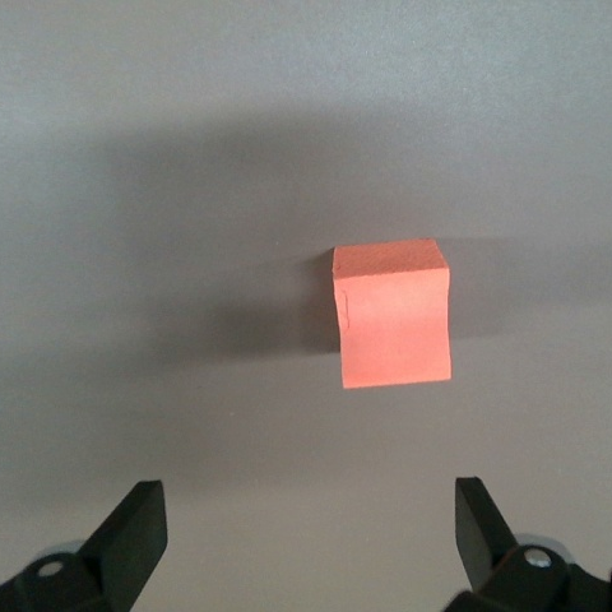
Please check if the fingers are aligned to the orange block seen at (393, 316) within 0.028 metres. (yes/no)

no

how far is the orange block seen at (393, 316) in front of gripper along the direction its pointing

10.0 centimetres

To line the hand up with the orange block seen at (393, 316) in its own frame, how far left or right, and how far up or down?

right: 3.8 centimetres; up: 4.4 centimetres

